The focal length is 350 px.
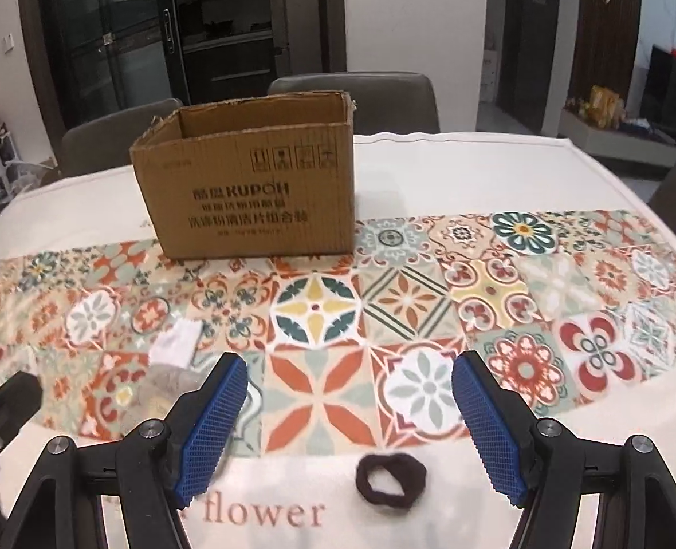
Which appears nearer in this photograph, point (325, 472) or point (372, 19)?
point (325, 472)

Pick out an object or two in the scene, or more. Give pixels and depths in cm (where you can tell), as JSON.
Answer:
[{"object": "cardboard box", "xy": [252, 189], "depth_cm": 33.7}, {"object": "black hair tie", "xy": [390, 482]}]

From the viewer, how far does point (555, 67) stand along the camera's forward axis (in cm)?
202.5

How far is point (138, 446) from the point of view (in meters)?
0.07

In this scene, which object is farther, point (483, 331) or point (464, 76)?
point (464, 76)

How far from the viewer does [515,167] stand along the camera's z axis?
552mm

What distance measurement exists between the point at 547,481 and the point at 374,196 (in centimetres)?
46.3

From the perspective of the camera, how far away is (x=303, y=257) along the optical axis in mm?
402

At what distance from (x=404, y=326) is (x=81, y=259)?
46.4cm

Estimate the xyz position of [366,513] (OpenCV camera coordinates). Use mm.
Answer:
(18, 166, 204)

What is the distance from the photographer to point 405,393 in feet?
0.89

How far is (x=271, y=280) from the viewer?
1.235ft

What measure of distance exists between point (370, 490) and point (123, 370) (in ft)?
0.84

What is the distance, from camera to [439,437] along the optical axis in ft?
0.79

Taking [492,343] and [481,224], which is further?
[481,224]

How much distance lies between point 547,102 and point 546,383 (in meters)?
2.94

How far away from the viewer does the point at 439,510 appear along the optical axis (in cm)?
20.0

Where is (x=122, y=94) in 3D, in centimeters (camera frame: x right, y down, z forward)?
(-107.1, -87.2, 133.1)
